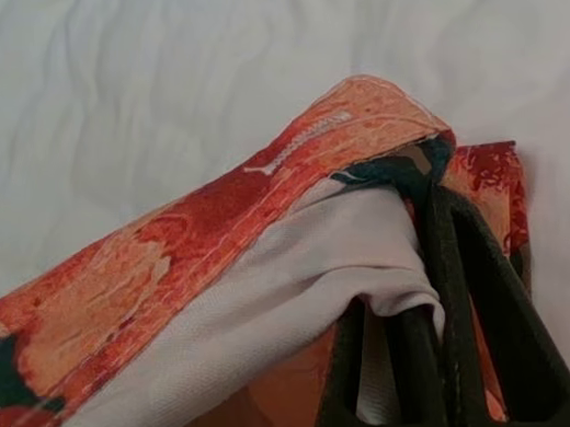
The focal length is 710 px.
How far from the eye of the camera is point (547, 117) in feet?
0.944

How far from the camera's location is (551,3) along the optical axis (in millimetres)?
296

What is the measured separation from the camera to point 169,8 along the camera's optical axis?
0.437 metres

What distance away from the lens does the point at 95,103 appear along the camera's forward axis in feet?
1.524

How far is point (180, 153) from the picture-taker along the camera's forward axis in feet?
1.328

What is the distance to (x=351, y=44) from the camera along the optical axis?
1.172ft

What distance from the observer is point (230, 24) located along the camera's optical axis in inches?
16.02

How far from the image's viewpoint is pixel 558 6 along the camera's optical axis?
29.4 centimetres

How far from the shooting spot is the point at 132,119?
1.432 feet

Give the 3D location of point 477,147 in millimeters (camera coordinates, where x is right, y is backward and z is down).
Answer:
(86, -308, -30)

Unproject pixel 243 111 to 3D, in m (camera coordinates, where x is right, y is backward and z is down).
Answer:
(-0.021, -0.388, -0.055)

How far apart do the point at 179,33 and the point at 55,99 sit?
0.401 ft

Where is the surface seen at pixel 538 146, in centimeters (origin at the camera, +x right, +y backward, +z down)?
(10.7, -28.7, -2.8)
